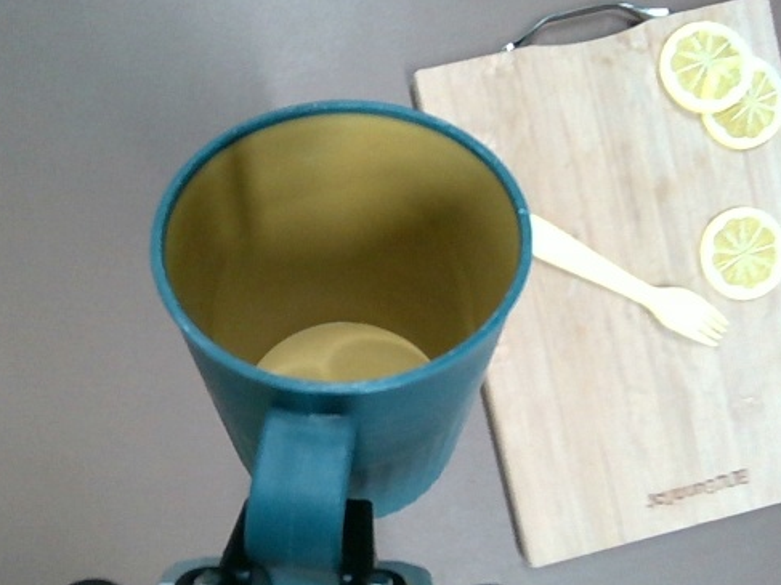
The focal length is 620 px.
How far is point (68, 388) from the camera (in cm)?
39.8
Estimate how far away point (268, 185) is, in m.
0.160
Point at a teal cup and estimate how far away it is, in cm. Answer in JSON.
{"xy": [343, 241], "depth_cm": 18.0}
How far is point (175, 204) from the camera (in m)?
0.132
